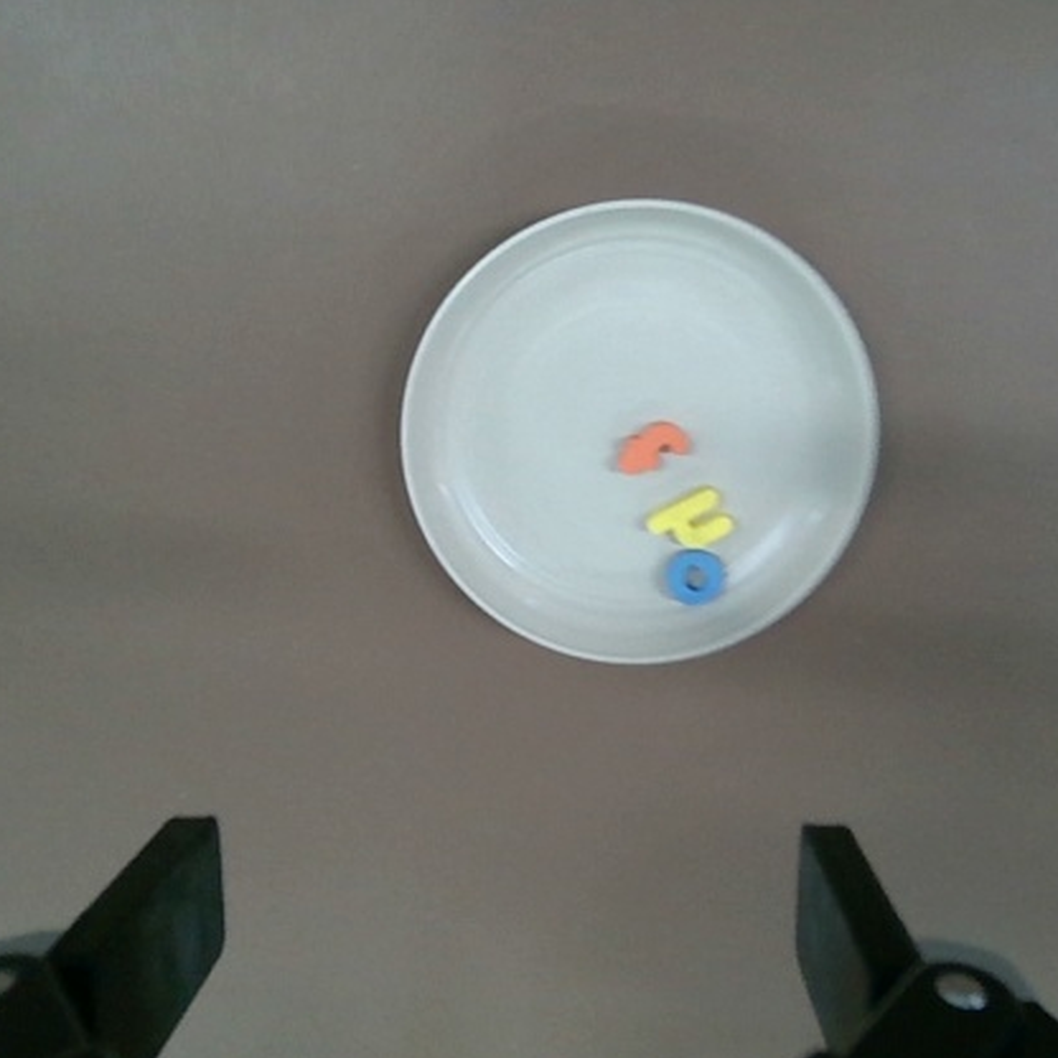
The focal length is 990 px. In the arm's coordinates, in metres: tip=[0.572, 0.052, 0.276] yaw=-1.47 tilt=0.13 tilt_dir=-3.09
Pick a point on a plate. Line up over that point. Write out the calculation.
Plate: at (525, 380)
Where the gripper would land: (556, 471)
Gap right in the picture ~ -0.012 m
Gap up in the picture ~ 0.039 m
Picture right, in the arm's axes = (cos(yaw), sin(yaw)) = (cos(-1.47), sin(-1.47)) = (0.101, -0.995)
Picture up, in the arm's axes = (-sin(yaw), cos(yaw)) = (0.995, 0.101)
Move = gap right * picture right + gap up * picture up = -0.012 * (0.101, -0.995) + 0.039 * (0.995, 0.101) = (0.038, 0.016) m
Target = tip + move = (0.572, 0.052) + (0.038, 0.016) = (0.610, 0.068) m
Length of the move = sqrt(0.038**2 + 0.016**2) = 0.041 m
Lined up to begin with (within 0.02 m)? 0.041 >= 0.02, so no
